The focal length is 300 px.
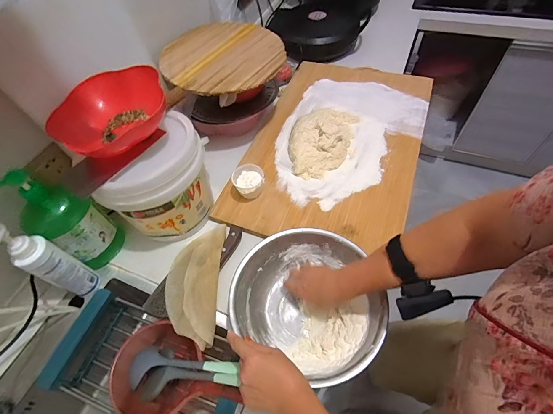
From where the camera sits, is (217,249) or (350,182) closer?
(217,249)

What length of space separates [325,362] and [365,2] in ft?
4.187

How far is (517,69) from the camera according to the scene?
1.295 metres

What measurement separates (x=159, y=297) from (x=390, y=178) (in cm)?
59.8

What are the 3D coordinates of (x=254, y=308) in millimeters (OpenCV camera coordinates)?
(-43, 198, 579)

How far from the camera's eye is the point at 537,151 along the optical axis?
1620mm

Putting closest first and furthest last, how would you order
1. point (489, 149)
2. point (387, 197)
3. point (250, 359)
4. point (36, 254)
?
point (250, 359) < point (36, 254) < point (387, 197) < point (489, 149)

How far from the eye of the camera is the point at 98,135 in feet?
1.902

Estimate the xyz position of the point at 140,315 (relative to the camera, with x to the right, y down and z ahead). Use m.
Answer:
(-0.323, 0.257, 0.699)

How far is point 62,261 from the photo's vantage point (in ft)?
1.809

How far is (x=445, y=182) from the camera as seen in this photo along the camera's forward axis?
1.867m

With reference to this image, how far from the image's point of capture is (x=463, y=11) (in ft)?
4.171

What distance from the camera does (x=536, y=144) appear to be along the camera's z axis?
1.582 meters

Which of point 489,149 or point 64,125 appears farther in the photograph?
point 489,149

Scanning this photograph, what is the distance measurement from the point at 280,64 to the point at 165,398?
2.518 feet

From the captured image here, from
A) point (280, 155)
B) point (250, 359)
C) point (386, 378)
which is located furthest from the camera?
point (386, 378)

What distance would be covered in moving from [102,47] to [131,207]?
0.461 metres

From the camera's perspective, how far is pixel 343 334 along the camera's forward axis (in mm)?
529

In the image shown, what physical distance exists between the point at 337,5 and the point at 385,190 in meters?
0.953

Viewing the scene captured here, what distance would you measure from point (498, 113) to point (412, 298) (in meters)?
1.566

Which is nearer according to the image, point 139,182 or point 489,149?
point 139,182

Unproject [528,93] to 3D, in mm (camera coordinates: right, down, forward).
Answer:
(1163, -524, 1380)

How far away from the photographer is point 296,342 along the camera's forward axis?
0.548 m
